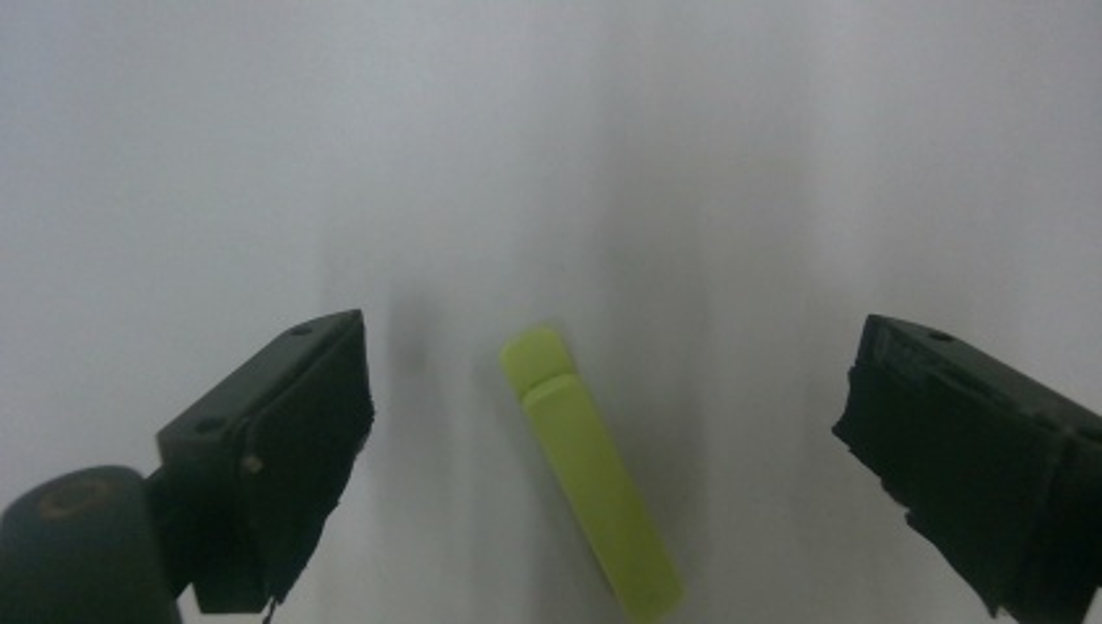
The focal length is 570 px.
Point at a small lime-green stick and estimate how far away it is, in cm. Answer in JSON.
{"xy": [591, 490], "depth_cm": 11.5}
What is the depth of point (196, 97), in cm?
11.5
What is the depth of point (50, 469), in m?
0.111
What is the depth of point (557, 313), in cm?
12.5
